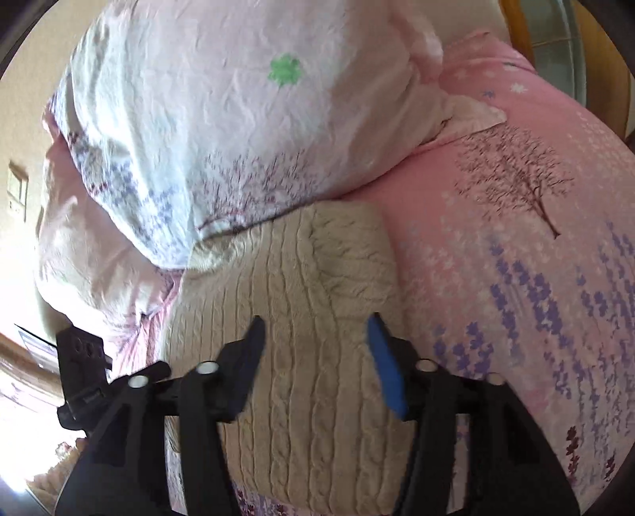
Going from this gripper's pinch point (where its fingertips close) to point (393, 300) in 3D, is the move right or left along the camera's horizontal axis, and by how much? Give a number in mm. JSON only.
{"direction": "right", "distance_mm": 45}

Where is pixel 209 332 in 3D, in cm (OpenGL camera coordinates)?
(-8.9, -6.2, -18.4)

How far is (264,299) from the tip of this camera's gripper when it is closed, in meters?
0.06

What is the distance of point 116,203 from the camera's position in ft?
0.70

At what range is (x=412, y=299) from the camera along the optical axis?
0.15m

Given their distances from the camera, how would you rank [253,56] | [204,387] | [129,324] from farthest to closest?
[129,324] > [253,56] > [204,387]

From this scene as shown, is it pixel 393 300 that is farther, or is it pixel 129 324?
pixel 129 324

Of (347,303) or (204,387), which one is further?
(347,303)

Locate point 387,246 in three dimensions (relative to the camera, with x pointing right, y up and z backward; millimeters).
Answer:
(50, 8, -167)

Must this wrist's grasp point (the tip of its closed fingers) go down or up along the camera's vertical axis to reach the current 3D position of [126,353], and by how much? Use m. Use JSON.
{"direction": "down", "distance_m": 0.216}

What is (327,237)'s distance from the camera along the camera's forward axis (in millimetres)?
177

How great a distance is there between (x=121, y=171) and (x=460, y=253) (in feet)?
1.07

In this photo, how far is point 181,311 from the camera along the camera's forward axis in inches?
8.83

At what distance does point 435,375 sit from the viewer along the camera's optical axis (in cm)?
6.8

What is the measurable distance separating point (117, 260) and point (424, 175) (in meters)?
0.43

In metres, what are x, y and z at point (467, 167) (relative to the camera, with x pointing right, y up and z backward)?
(0.126, 0.076, -0.167)

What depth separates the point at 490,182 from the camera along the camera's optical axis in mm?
149

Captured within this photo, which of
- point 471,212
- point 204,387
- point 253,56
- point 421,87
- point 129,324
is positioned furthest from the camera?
point 129,324

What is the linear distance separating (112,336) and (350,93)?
61.4 cm

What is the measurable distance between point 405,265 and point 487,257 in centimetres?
6.0

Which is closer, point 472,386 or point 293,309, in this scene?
point 472,386

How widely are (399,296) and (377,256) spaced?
31 millimetres

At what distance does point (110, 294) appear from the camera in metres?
0.31

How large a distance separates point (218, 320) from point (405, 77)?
0.26m

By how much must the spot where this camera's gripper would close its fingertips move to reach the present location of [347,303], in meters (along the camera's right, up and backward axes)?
(0.017, 0.009, -0.017)

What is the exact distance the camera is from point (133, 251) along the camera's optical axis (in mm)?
302

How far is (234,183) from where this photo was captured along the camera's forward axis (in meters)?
0.20
